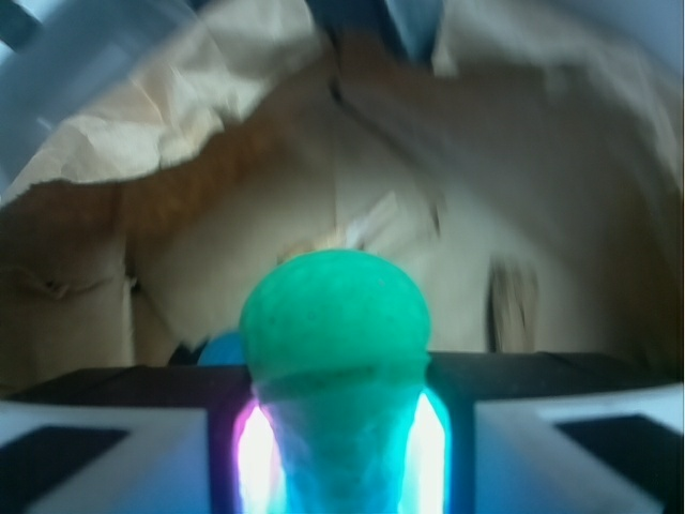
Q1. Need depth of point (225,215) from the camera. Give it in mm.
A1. 192 mm

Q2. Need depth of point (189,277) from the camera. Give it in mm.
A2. 188 mm

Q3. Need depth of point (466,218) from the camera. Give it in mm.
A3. 190 mm

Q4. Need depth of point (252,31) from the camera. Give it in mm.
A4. 84 mm

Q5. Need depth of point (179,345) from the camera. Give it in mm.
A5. 184 mm

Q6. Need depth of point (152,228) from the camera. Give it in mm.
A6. 179 mm

